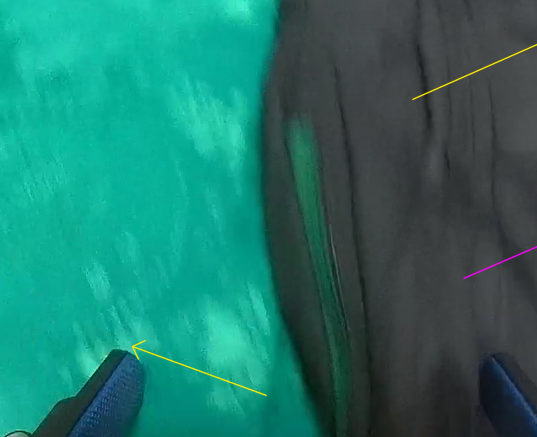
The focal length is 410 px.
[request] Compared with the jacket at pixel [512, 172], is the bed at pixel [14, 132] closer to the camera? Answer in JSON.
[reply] {"answer": false}
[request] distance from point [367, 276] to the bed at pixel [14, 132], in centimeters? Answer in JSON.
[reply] {"answer_cm": 15.9}
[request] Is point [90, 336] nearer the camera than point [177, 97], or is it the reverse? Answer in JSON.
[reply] {"answer": "point [90, 336]"}
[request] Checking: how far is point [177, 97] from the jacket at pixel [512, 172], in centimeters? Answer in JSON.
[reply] {"answer_cm": 13.8}
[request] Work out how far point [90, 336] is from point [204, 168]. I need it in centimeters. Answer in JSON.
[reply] {"answer_cm": 7.2}
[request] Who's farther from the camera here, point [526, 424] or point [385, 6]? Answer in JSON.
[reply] {"answer": "point [385, 6]"}
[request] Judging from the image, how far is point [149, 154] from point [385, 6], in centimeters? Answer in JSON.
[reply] {"answer_cm": 12.7}
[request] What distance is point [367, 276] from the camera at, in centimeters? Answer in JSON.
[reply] {"answer_cm": 11.3}
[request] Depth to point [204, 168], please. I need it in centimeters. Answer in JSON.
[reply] {"answer_cm": 15.1}
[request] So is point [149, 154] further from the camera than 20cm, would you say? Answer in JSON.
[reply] {"answer": false}
